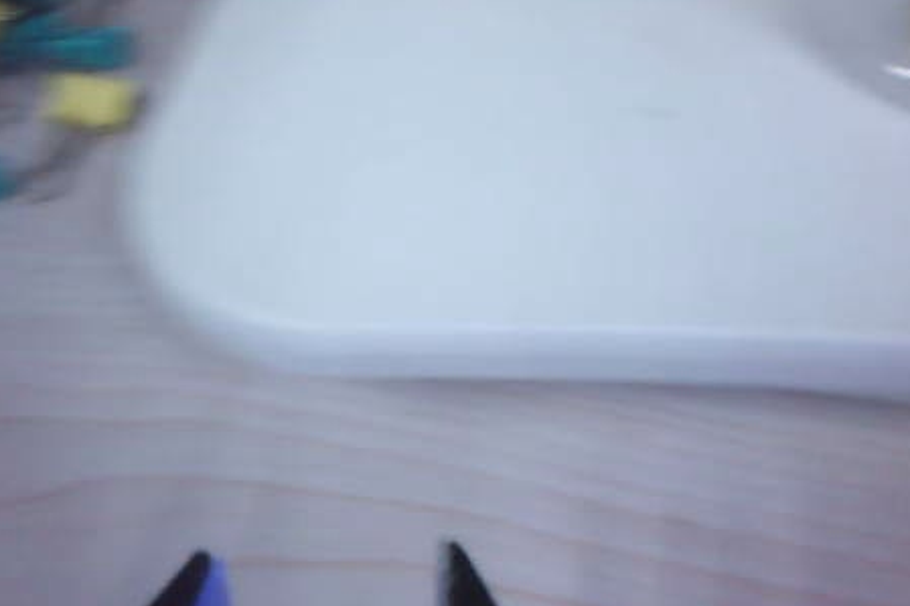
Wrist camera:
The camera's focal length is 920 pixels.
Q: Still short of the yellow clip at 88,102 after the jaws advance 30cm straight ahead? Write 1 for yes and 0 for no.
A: 0
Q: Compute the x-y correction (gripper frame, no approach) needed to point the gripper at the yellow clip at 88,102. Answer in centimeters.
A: Left: 10.1cm; down: 3.6cm.
